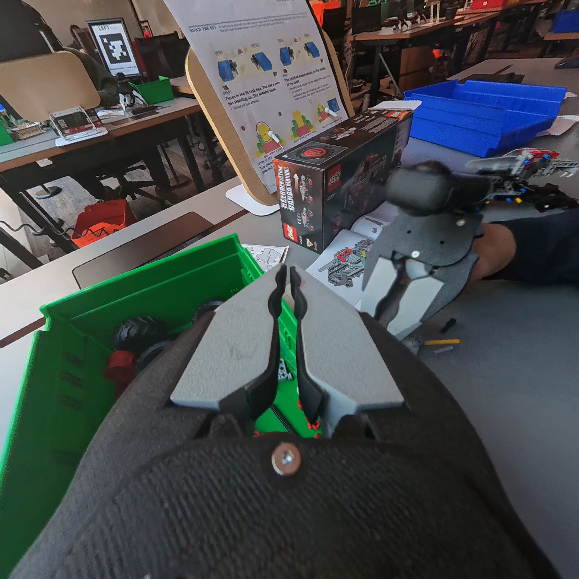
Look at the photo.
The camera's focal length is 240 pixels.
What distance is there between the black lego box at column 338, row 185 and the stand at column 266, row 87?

21.8 centimeters

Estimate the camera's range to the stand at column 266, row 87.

39.6 centimeters

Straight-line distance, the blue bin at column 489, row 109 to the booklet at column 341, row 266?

51.7 centimeters

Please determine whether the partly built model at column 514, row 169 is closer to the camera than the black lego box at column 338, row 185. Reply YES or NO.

NO

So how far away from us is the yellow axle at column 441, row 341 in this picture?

28.0 centimeters

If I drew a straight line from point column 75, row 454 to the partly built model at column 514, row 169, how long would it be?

73.5 centimeters

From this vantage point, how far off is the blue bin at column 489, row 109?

52.2 centimeters

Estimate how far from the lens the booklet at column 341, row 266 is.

37.3 centimeters

